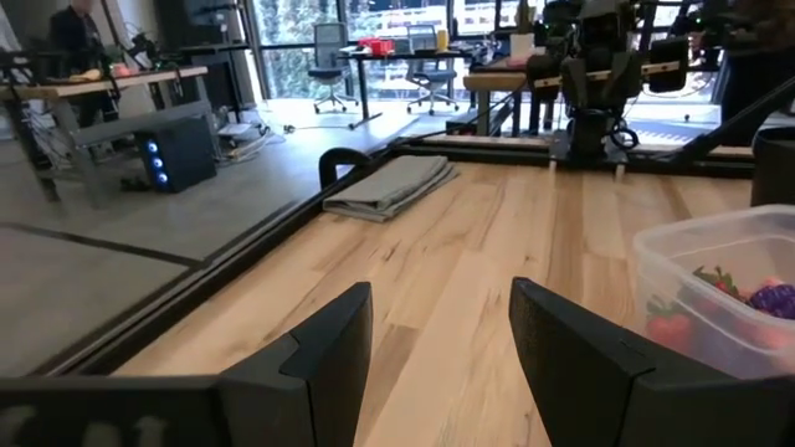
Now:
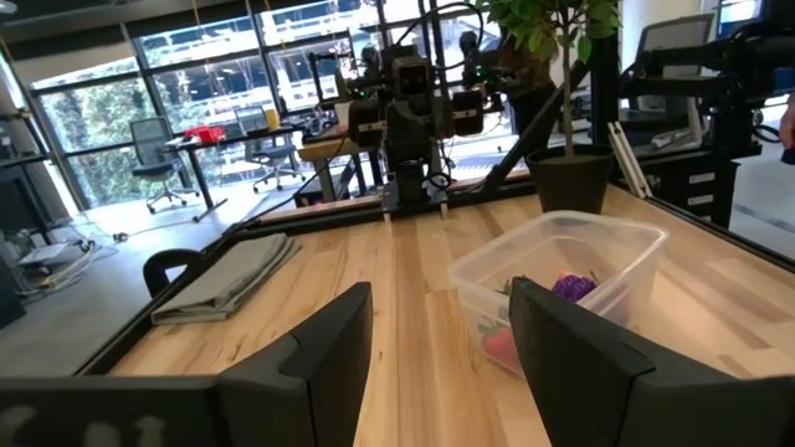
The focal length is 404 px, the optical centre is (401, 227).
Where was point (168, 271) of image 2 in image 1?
[338, 166]
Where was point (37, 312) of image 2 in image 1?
[224, 176]
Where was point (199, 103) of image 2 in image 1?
[374, 14]
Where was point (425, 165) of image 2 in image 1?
[611, 119]
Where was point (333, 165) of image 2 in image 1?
[491, 100]
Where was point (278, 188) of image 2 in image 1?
[430, 112]
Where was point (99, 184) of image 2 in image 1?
[279, 78]
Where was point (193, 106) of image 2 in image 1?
[368, 16]
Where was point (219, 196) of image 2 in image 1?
[375, 109]
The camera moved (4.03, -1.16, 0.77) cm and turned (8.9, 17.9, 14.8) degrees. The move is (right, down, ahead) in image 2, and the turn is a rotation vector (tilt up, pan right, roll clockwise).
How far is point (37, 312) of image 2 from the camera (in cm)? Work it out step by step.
Match in image 1: (224, 176)
Lens distortion: small
Corrected for the turn = (224, 176) rotated by (-8.9, -17.9, -14.8) degrees = (43, 311)
Disparity in x = 43 - 37 = 6 px, too small to triangulate
Depth ≈ 282.1 cm
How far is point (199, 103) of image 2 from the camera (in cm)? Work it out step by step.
Match in image 1: (374, 14)
Lens distortion: small
Corrected for the turn = (374, 14) rotated by (-8.9, -17.9, -14.8) degrees = (199, 104)
Disparity in y = 104 - 103 = 1 px, too small to triangulate
Depth ≈ 433.0 cm
